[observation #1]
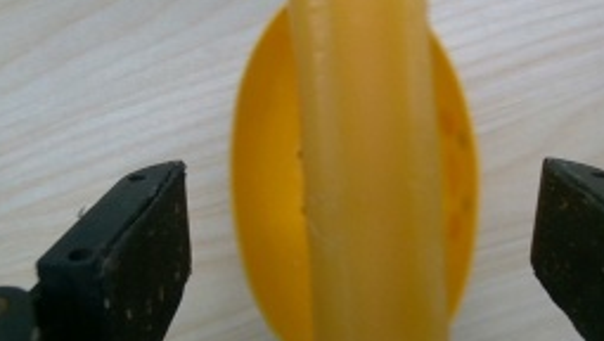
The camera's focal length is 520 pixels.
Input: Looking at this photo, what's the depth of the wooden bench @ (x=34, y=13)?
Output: 214 millimetres
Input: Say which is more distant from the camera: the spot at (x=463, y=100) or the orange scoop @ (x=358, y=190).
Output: The spot at (x=463, y=100)
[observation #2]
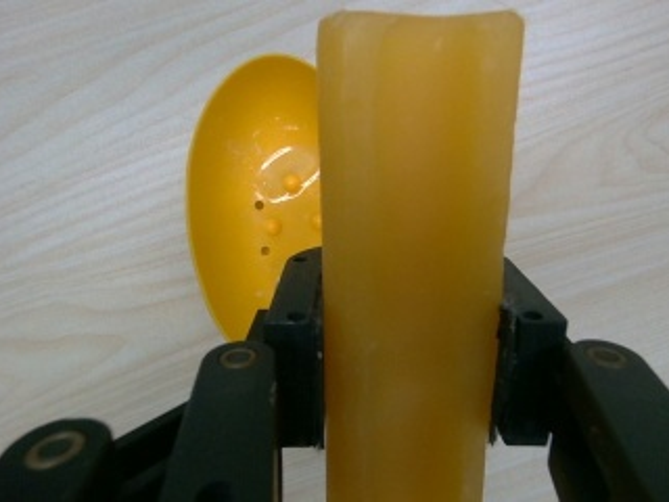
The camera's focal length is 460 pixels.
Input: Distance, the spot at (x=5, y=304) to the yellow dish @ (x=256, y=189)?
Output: 140 millimetres
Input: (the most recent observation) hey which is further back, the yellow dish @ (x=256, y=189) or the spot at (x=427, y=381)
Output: The yellow dish @ (x=256, y=189)
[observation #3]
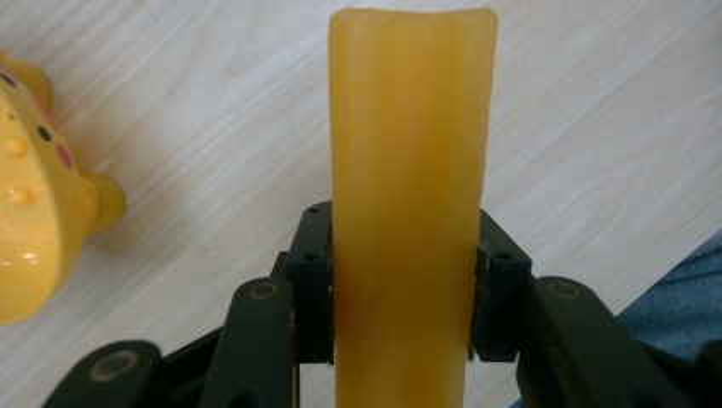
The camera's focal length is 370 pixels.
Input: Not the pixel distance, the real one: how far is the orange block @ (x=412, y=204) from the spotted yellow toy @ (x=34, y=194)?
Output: 133 millimetres
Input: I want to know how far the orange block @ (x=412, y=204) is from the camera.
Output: 70 millimetres
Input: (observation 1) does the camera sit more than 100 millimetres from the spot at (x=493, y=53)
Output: Yes
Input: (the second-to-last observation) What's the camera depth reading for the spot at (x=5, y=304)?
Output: 230 millimetres
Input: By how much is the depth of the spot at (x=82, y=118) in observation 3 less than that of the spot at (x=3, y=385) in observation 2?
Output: 57 millimetres
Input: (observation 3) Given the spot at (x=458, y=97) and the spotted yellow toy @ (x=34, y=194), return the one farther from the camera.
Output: The spotted yellow toy @ (x=34, y=194)
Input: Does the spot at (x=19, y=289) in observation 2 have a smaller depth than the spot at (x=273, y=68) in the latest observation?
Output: No
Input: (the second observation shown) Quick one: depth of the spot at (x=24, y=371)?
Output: 233 millimetres
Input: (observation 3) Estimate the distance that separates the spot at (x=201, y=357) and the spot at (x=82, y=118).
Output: 169 millimetres
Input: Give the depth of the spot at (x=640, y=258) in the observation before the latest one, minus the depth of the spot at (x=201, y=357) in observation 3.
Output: 174 millimetres
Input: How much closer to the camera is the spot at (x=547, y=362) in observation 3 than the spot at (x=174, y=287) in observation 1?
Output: 32 millimetres
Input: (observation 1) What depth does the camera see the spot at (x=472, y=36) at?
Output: 213 millimetres
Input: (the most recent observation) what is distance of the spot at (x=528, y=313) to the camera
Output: 71 millimetres
